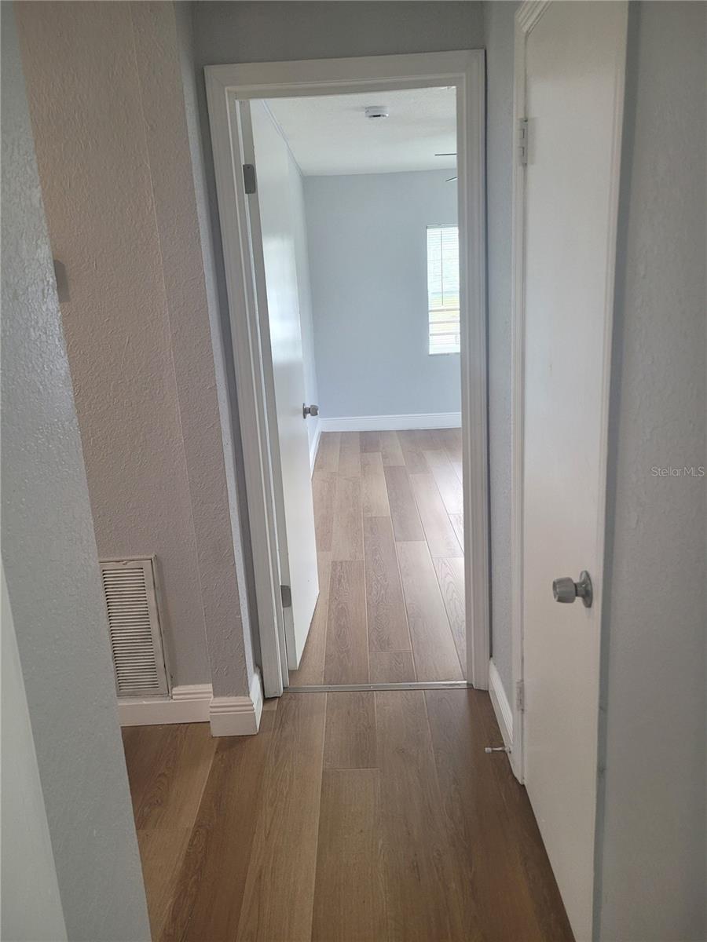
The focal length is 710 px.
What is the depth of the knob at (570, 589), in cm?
135.1
